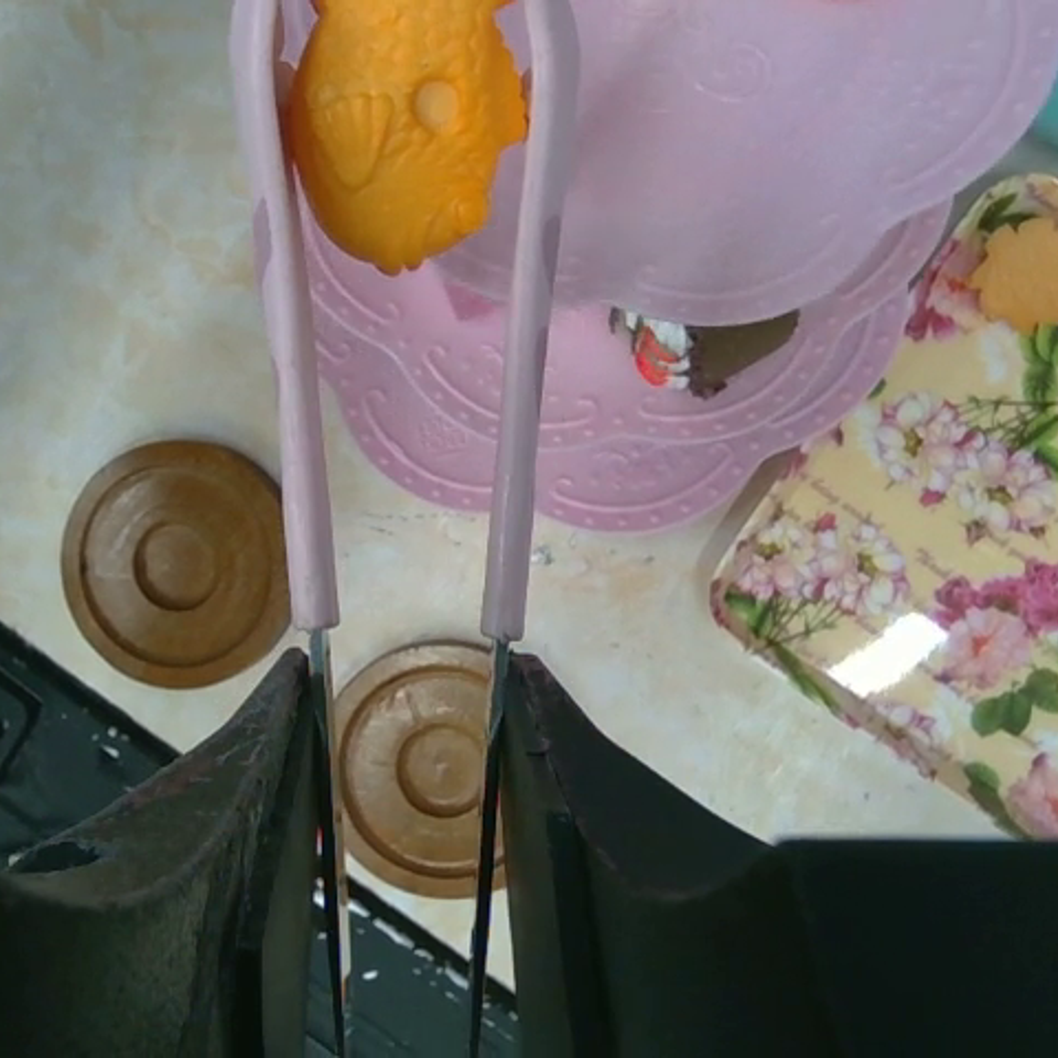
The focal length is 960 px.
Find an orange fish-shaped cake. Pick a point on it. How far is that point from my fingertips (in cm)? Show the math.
Where the fingertips would meet: at (422, 667), depth: about 14.9 cm
Orange fish-shaped cake: at (404, 109), depth: about 12.3 cm
Ahead = object depth - fingertip depth = 12.3 - 14.9 = -2.6 cm
Right of the fingertips: about -0.2 cm
Down from the fingertips: about -7.6 cm
Total distance = sqrt(ahead^2 + right^2 + down^2) = sqrt((-2.6)^2 + (-0.2)^2 + (-7.6)^2) = 8.0 cm
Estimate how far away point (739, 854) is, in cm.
7.4
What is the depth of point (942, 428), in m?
0.37
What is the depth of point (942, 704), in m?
0.38
